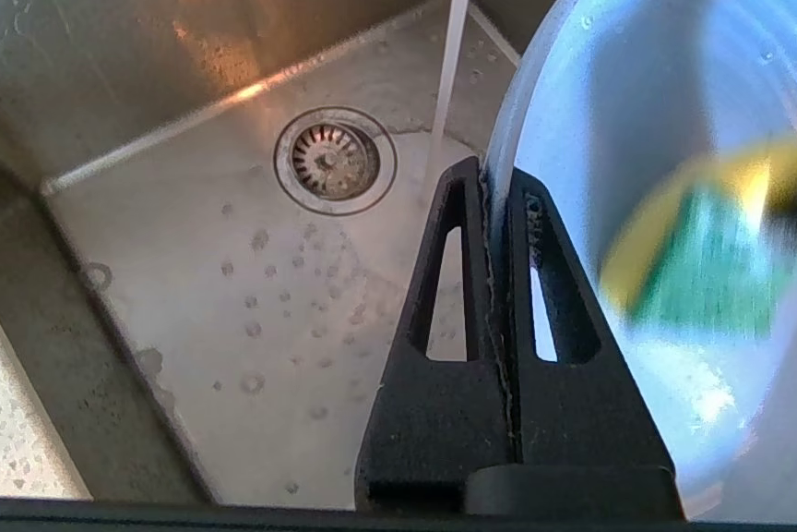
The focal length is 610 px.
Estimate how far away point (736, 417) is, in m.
0.20
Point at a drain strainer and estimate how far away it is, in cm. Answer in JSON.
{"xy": [333, 151], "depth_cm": 59.1}
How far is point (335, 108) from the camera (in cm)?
61.3
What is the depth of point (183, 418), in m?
0.47
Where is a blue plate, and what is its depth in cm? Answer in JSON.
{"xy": [702, 54], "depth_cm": 19.0}
